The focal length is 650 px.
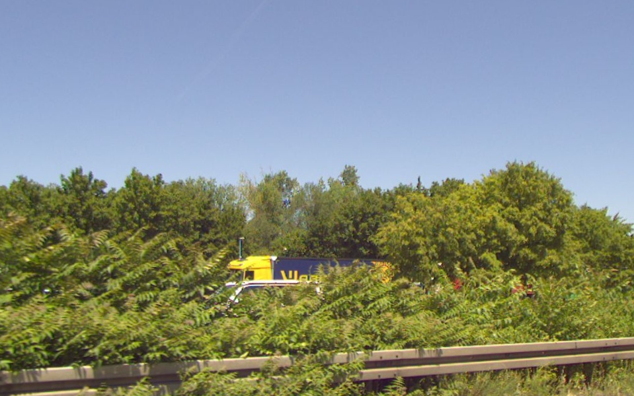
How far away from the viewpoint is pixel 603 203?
2330 inches

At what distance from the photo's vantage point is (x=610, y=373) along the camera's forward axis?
8977mm

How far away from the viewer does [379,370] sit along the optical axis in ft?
22.6

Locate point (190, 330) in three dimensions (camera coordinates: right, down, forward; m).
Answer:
(-1.23, 1.23, 6.21)

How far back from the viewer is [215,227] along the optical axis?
7488cm

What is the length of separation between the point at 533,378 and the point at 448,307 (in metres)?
1.41

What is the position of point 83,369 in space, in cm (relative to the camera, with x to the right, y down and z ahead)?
(-196, 137, 527)

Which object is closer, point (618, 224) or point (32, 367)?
point (32, 367)

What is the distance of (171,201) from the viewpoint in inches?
2444

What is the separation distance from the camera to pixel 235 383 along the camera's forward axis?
18.3ft

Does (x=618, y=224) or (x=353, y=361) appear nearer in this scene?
(x=353, y=361)

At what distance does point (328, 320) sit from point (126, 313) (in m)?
2.02

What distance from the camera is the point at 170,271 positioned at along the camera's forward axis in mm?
7043

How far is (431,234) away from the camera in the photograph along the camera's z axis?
147 feet

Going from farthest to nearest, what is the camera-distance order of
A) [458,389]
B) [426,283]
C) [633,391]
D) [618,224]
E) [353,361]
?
[618,224] > [426,283] > [633,391] > [458,389] > [353,361]

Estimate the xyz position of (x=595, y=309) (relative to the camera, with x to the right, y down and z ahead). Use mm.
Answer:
(3876, 1493, 9161)

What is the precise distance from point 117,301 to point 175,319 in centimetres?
80

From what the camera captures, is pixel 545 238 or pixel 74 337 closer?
pixel 74 337

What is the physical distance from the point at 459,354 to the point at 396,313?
88 centimetres

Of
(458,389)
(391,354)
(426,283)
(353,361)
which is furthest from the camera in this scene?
(426,283)

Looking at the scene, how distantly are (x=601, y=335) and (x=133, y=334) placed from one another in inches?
261

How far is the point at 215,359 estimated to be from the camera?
584 cm

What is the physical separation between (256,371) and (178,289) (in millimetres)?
1449
